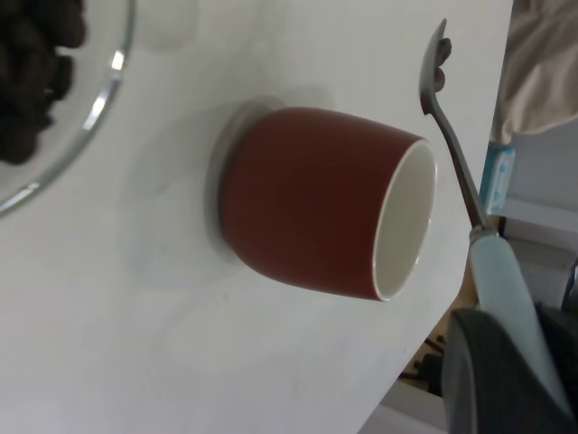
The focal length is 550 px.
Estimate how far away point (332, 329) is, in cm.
45.8
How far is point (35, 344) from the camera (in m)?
0.210
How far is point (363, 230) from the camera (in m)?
0.240
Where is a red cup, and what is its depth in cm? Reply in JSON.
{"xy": [328, 190], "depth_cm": 24.7}
